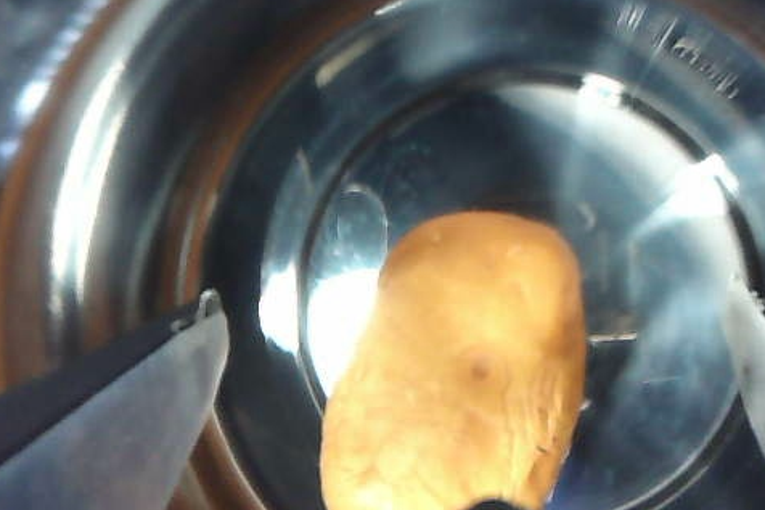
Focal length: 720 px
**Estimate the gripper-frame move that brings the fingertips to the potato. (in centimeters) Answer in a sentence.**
My fingers reach the potato once I move 0.4 cm to the left, 1.9 cm down and 0.3 cm forward.

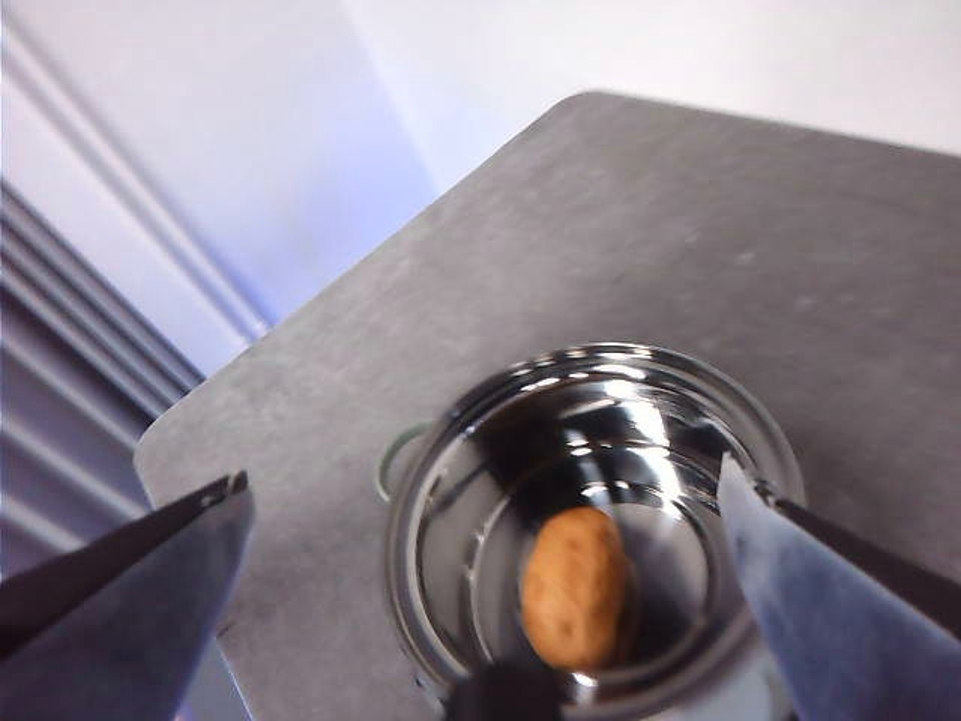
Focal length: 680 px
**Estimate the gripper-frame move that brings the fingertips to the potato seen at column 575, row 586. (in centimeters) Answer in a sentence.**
My fingers reach the potato seen at column 575, row 586 once I move 4.8 cm to the right, 18.6 cm down and 19.5 cm forward.

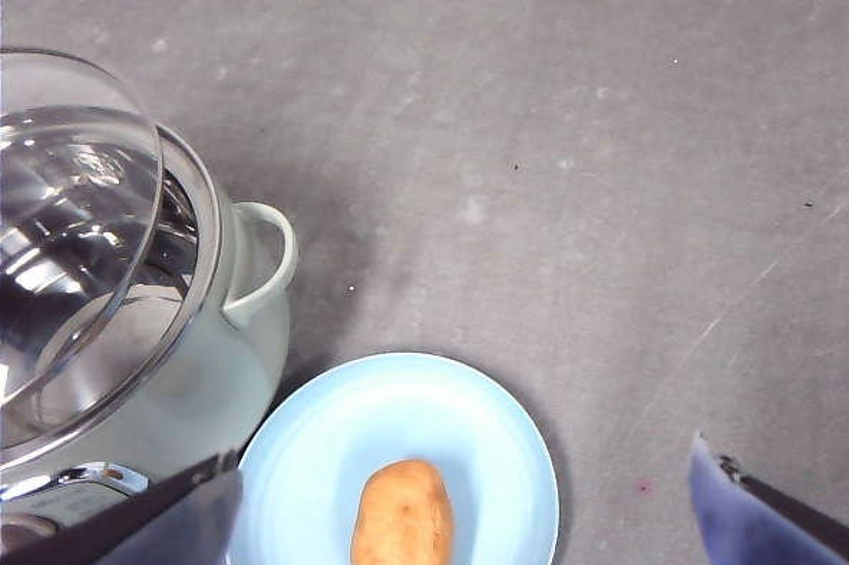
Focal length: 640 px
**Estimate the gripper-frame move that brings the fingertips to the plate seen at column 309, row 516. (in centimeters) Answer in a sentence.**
My fingers reach the plate seen at column 309, row 516 once I move 10.1 cm to the left, 17.9 cm down and 22.7 cm forward.

